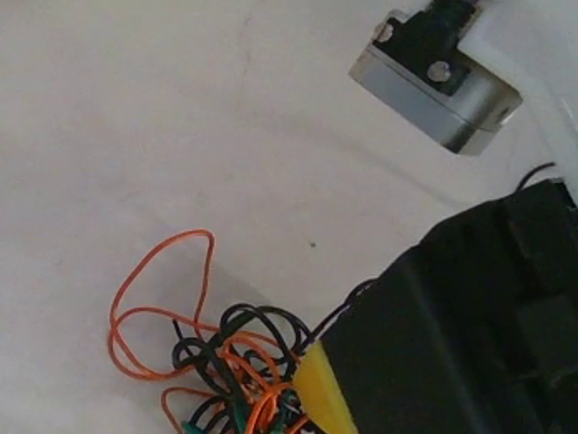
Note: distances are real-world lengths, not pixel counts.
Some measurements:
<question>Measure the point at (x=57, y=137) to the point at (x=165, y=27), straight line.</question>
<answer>Somewhere around 3.2 in.</answer>
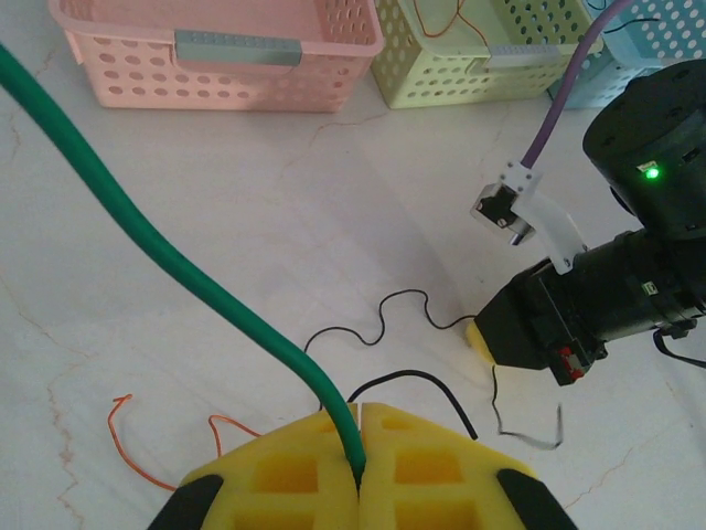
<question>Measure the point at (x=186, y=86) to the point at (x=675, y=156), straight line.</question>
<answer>Somewhere around 11.6 in.</answer>
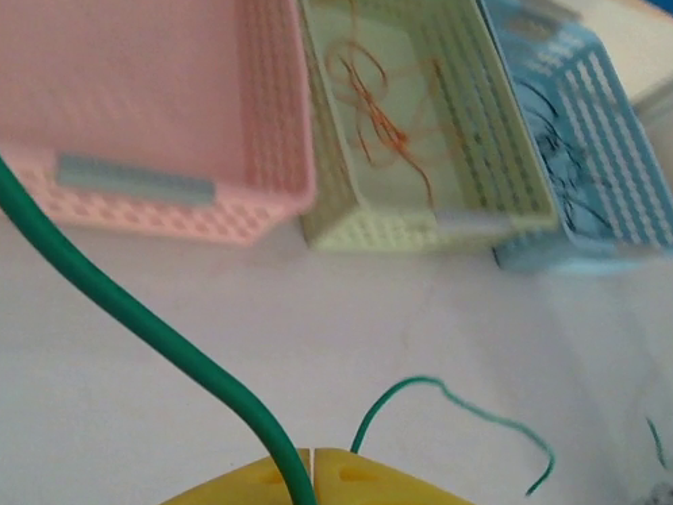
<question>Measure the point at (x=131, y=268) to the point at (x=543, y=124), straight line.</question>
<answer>Somewhere around 21.3 in.</answer>
